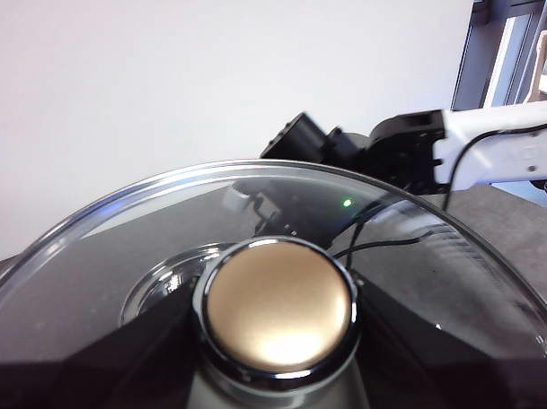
- farther target (the spot at (x=291, y=41), the spot at (x=72, y=314)): the spot at (x=291, y=41)
- more distant: the spot at (x=377, y=98) or the spot at (x=374, y=228): the spot at (x=377, y=98)
- camera range to the spot at (x=71, y=186): 81.3 centimeters
- the spot at (x=406, y=44) z distance from camera: 133.8 centimeters
- the spot at (x=537, y=160) depth estimate: 34.7 centimeters
- Distance (the spot at (x=72, y=314), the spot at (x=406, y=44)): 140.7 centimeters
